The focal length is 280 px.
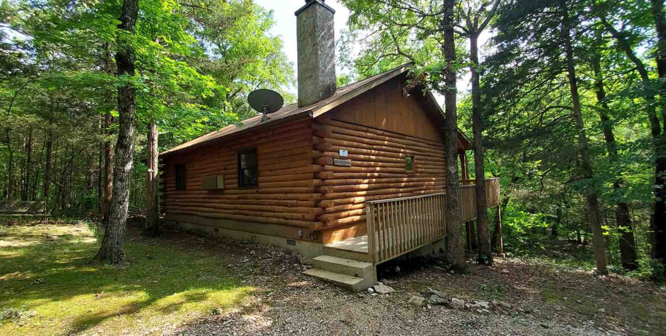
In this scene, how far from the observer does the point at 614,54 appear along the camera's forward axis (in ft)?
26.2

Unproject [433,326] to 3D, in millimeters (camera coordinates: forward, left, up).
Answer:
(3627, -1308, -2065)

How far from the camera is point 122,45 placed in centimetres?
545

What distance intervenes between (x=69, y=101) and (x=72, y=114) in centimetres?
57

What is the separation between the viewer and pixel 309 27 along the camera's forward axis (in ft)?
25.9

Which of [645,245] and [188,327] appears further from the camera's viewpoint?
[645,245]

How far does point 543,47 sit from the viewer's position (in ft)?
24.6

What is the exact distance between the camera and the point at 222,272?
550 centimetres

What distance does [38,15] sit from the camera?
6488 mm

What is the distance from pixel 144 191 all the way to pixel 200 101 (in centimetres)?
1074

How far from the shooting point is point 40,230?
32.0ft

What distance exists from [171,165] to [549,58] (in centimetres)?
1364

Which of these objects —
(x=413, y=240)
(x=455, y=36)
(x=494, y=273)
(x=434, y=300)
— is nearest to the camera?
(x=434, y=300)

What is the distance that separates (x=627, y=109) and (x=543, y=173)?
2.75 metres

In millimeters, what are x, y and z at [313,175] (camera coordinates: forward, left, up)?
(6156, 422, -170)

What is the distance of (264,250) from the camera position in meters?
6.95

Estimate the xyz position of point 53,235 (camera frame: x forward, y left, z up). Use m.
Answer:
(8.79, 8.81, -2.13)

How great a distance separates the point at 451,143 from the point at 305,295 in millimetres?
4588

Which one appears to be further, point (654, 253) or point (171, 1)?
point (654, 253)

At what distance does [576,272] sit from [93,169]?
2167 centimetres

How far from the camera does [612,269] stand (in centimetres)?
866

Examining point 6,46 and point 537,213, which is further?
point 537,213

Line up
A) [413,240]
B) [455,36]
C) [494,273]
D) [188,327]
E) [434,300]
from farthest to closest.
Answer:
[455,36] → [494,273] → [413,240] → [434,300] → [188,327]
